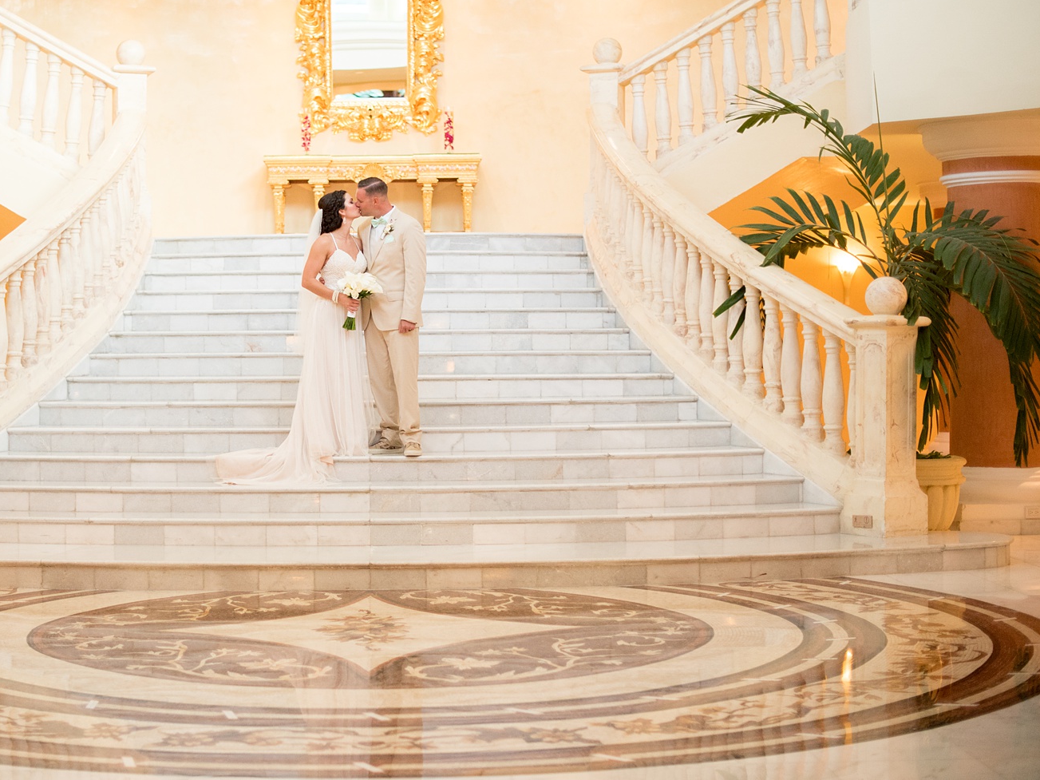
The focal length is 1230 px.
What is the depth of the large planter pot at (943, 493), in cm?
637.5
